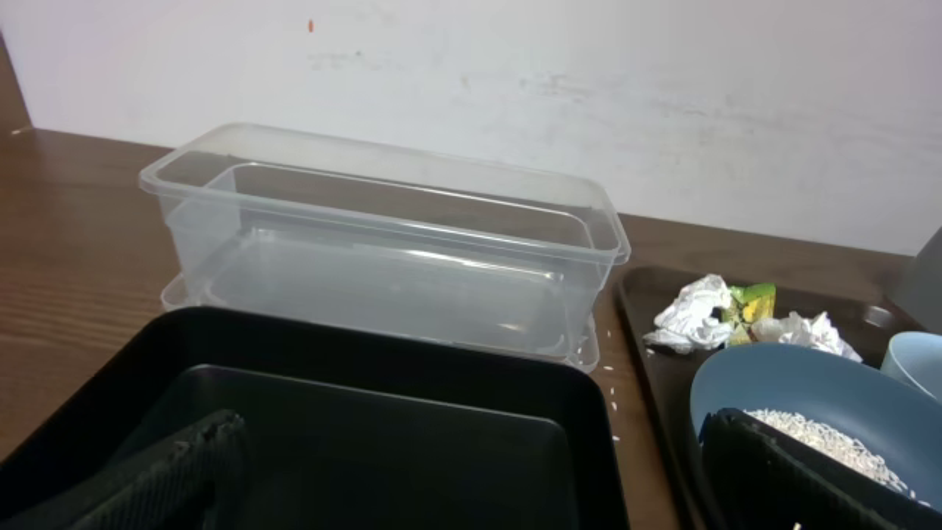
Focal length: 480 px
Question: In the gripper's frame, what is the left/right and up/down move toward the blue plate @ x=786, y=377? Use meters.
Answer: right by 0.219 meters, down by 0.144 meters

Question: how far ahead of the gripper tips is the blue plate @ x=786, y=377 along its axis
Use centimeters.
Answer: 19.4 centimeters

